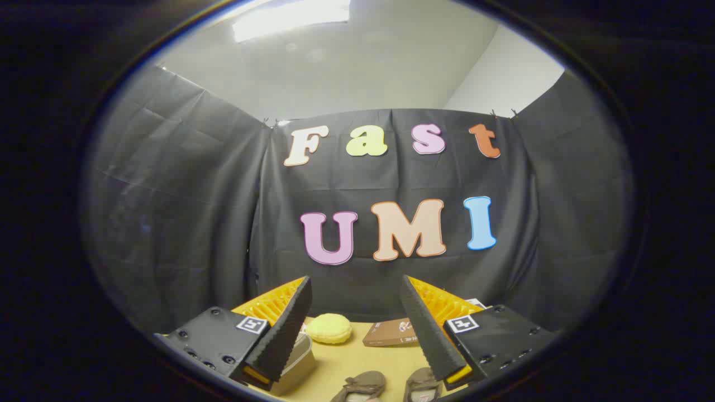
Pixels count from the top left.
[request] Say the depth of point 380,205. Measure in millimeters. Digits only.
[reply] 917
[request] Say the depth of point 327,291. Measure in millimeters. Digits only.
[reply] 869
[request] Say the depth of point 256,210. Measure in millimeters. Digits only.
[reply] 987
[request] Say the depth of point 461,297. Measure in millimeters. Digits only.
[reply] 743
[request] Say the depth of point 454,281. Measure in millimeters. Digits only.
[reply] 774
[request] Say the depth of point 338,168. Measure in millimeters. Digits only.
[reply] 1010
